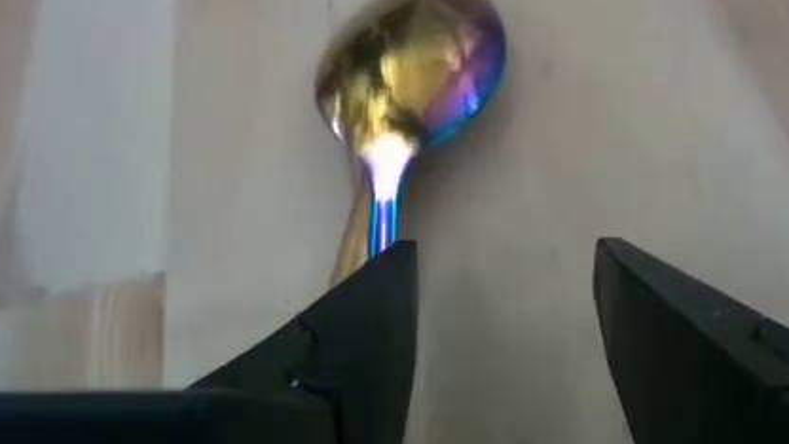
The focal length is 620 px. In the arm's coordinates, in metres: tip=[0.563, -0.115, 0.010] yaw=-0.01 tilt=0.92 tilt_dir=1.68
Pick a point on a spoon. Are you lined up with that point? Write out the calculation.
Spoon: at (410, 69)
Going straight down, the gripper lands at: (522, 294)
Error right in the image ≈ -0.018 m
Error up in the image ≈ 0.042 m
Image right, in the arm's axes = (cos(yaw), sin(yaw)) = (cos(-0.01), sin(-0.01)) = (1.000, -0.010)
Image up, in the arm's axes = (-sin(yaw), cos(yaw)) = (0.010, 1.000)
Move = error right · image right + error up · image up = -0.018 · (1.000, -0.010) + 0.042 · (0.010, 1.000) = (-0.018, 0.042) m
Target = tip + move = (0.563, -0.115) + (-0.018, 0.042) = (0.545, -0.073) m
Length of the move = √((-0.018)² + 0.042²) = 0.046 m
Lined up (within 0.02 m)? 0.046 ≥ 0.02, so no
